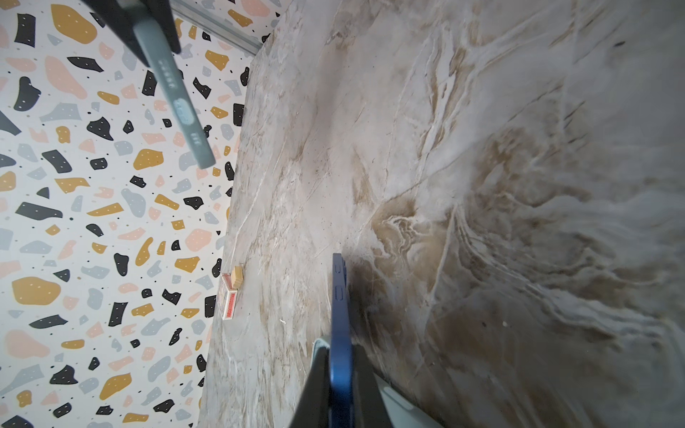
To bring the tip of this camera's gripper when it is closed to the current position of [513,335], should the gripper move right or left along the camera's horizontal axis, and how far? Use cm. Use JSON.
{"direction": "right", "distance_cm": 8.7}

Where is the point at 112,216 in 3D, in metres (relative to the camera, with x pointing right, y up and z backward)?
(-0.502, 0.019, -0.534)

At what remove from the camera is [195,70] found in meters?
0.595

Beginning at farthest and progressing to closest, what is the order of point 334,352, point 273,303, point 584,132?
point 273,303 > point 584,132 > point 334,352

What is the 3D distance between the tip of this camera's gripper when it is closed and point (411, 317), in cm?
8.6

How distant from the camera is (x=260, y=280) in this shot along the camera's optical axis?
0.397m

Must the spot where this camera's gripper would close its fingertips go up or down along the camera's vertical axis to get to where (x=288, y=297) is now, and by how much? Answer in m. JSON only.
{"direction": "down", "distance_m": 0.037}

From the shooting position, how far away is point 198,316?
650mm

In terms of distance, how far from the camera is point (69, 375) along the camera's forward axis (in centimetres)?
51.5

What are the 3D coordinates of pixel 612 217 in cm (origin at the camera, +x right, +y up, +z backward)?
(11.0, 0.3, -9.6)

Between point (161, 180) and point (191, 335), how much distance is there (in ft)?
1.259

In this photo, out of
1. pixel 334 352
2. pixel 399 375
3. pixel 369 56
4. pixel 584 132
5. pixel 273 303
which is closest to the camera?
pixel 334 352

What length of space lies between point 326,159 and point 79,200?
576 mm

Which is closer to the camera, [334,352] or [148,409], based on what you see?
[334,352]

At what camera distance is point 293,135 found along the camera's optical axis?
1.167ft

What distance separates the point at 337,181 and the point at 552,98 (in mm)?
172

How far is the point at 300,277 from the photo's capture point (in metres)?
0.290

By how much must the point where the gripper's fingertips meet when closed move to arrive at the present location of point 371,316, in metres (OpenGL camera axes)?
(0.028, -0.018, -0.098)

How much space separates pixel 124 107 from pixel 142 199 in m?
0.191

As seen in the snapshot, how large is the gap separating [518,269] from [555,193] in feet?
0.121

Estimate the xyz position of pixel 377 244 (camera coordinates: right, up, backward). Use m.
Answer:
(0.033, -0.015, -0.195)

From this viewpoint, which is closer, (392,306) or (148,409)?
(392,306)

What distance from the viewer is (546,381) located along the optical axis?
0.347ft

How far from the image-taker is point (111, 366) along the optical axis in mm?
554

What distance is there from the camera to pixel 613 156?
98mm

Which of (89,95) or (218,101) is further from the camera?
(218,101)

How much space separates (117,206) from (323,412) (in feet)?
2.250
